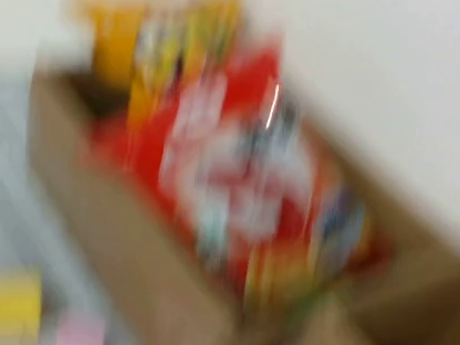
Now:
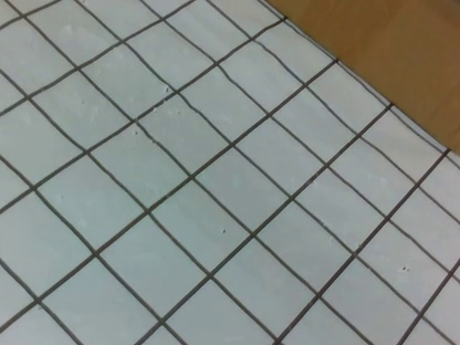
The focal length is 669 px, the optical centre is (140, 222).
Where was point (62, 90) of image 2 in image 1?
out of view
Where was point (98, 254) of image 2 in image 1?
out of view
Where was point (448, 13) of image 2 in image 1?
out of view
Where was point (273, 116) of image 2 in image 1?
out of view
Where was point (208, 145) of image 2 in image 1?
out of view
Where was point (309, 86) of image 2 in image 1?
out of view
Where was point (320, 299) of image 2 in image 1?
out of view
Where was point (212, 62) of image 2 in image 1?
out of view
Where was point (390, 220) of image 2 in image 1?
out of view
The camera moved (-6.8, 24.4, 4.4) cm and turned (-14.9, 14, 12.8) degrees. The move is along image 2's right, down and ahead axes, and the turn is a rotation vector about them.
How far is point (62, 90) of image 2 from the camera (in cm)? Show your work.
Match in image 1: out of view, so can't triangulate
Depth by eye ≈ 38.8 cm
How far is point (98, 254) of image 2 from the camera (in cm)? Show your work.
Match in image 1: out of view, so can't triangulate
Depth by eye ≈ 34.1 cm
